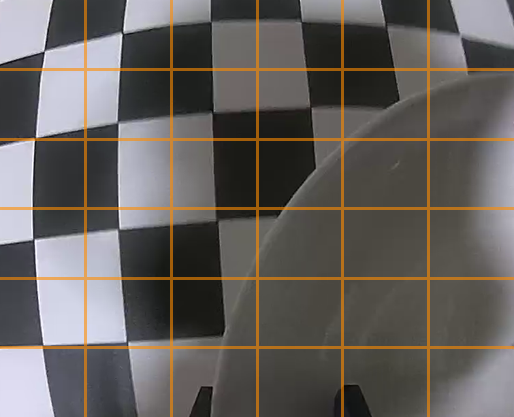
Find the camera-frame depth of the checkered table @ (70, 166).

roughly 19.2 centimetres

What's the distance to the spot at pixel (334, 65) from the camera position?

roughly 20.6 centimetres

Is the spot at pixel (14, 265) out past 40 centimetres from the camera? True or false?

false

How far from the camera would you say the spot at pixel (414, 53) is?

roughly 21.0 centimetres

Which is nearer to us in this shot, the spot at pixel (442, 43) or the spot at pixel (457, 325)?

the spot at pixel (457, 325)

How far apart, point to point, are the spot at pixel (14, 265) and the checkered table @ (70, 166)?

roughly 5.7 centimetres

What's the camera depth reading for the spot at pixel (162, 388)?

roughly 17.9 centimetres

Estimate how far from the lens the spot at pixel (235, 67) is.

roughly 20.3 centimetres

